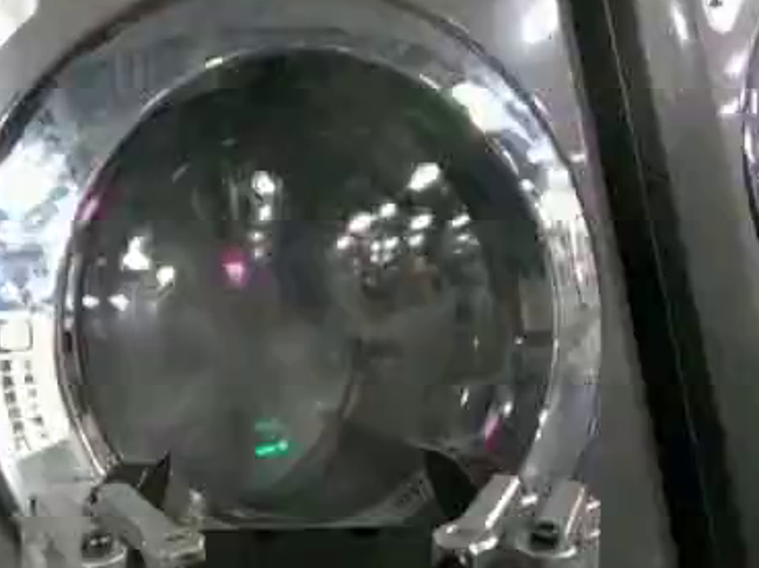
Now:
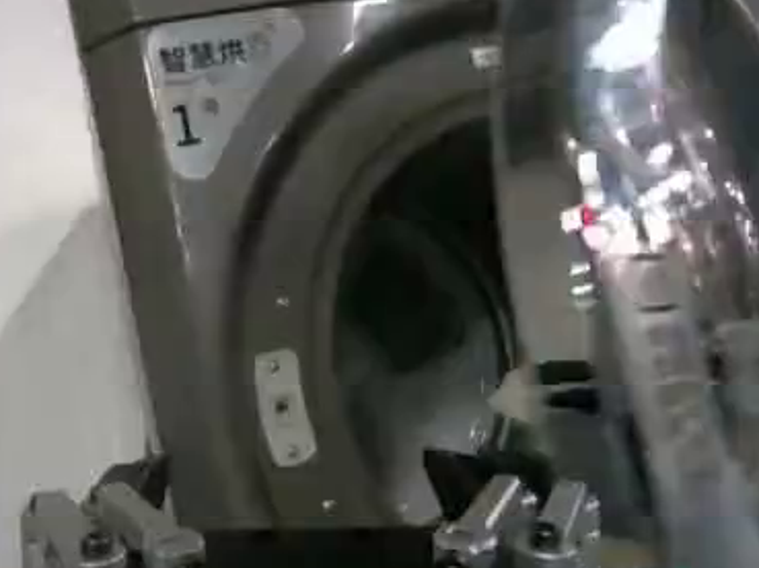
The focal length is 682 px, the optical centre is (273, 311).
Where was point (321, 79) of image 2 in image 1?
[56, 51]
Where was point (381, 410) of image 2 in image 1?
[114, 384]
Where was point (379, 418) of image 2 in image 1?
[111, 392]
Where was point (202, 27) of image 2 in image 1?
out of view
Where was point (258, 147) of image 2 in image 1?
out of view
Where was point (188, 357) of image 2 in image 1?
out of view
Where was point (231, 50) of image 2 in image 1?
out of view
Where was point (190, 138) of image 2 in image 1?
out of view
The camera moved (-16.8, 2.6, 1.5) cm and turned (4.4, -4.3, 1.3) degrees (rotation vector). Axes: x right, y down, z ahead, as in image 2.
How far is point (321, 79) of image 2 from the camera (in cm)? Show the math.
Match in image 1: (56, 51)
Lens distortion: small
Without the rotation = (56, 51) rotated by (-4.4, 4.3, -1.3) degrees = (111, 118)
Shift in x = 111 - 321 = -210 px
Pixels from centre = 111 - 273 = -162 px
Depth = (focal length * move right - pixels from centre * move ahead) / shift = (682 * (-16.8) - (-162) * 1.5) / (-210) = (-11457.6 - (-243)) / (-210) = -11214.6 / (-210) = 53.4 cm
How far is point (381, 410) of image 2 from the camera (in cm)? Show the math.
Match in image 1: (114, 384)
Lens distortion: small
Without the rotation = (114, 384) rotated by (-4.4, 4.3, -1.3) degrees = (168, 439)
Shift in x = 168 - 381 = -213 px
Pixels from centre = 168 - 273 = -105 px
Depth = (focal length * move right - pixels from centre * move ahead) / shift = (682 * (-16.8) - (-105) * 1.5) / (-213) = (-11457.6 - (-157.5)) / (-213) = -11300.1 / (-213) = 53.1 cm
